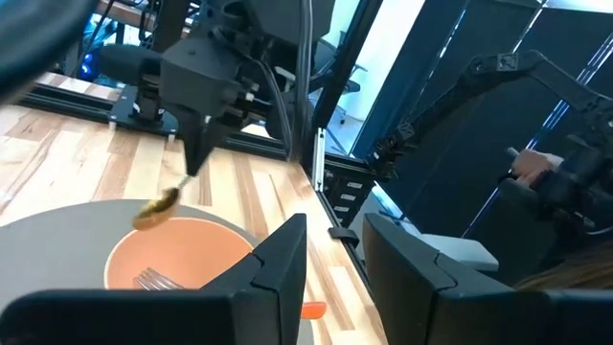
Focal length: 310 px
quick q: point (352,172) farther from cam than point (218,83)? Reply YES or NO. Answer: YES.
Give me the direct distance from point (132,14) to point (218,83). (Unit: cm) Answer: 173.4 cm.
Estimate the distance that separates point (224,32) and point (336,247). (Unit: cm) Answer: 41.2 cm.
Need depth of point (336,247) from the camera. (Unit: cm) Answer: 55.8 cm.
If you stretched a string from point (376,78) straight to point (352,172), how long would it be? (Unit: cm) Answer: 339.8 cm.
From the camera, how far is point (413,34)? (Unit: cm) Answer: 325.2 cm.
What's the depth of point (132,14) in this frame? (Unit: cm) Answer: 155.2 cm.
